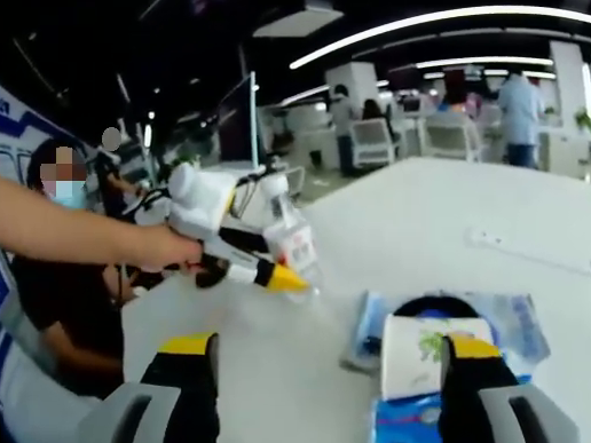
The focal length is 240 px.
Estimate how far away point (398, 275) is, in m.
0.345
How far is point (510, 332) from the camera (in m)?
0.187
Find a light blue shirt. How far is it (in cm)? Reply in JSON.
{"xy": [517, 132], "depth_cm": 168.7}
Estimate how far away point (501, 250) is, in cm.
32.7
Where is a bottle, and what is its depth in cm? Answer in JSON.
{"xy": [288, 231], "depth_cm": 28.8}
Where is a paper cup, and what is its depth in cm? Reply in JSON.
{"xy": [412, 340], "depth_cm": 14.7}
